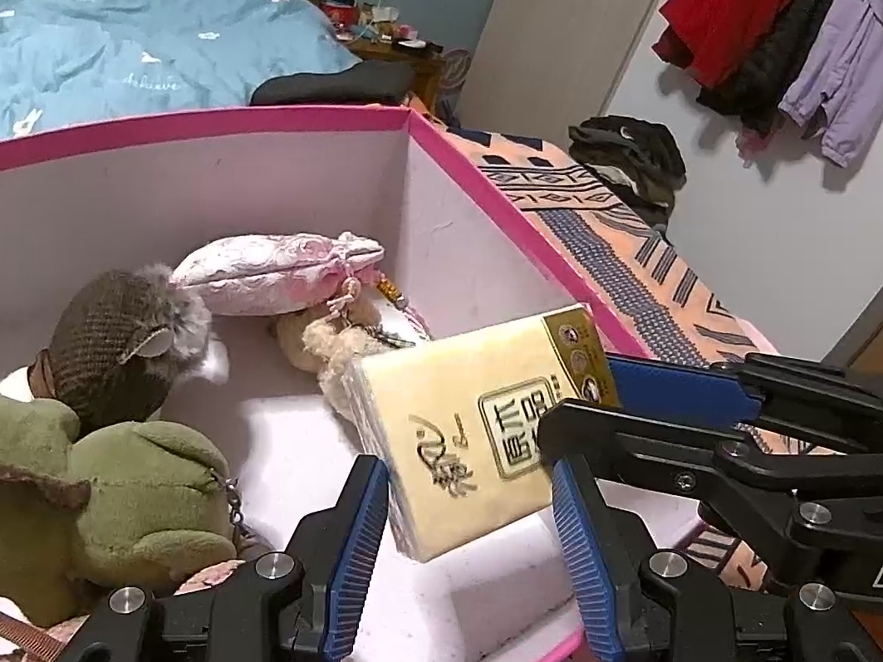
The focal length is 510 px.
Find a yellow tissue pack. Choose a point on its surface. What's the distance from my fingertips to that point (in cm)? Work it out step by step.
Where the fingertips would meet: pixel (473, 472), depth ≈ 13.1 cm
Yellow tissue pack: pixel (470, 427), depth ≈ 12.3 cm
Ahead = object depth − fingertip depth = 12.3 − 13.1 = -0.8 cm
Right of the fingertips ≈ -0.1 cm
Down from the fingertips ≈ -1.4 cm
Total distance = √(ahead² + right² + down²) = √((-0.8)² + (-0.1)² + (-1.4)²) = 1.6 cm
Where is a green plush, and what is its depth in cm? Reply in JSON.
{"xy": [46, 493], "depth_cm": 9.4}
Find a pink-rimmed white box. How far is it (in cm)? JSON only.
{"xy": [138, 124], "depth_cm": 16.3}
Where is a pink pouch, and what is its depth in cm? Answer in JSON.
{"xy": [279, 273], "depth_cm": 19.3}
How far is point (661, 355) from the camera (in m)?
0.35
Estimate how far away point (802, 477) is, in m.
0.09
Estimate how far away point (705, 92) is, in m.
1.30
